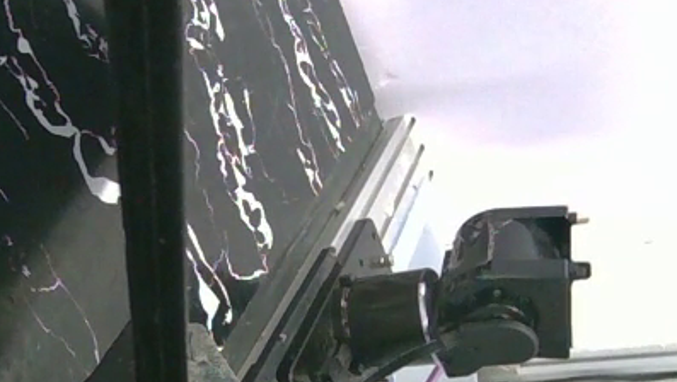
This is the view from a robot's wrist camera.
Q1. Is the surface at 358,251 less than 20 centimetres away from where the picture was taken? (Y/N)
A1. N

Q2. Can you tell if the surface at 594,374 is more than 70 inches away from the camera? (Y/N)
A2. N

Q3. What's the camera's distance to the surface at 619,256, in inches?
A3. 17.9 inches

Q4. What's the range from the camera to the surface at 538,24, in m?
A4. 0.690 metres

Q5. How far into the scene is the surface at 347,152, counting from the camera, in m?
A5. 0.594 metres

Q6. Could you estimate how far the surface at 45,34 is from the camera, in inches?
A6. 11.8 inches

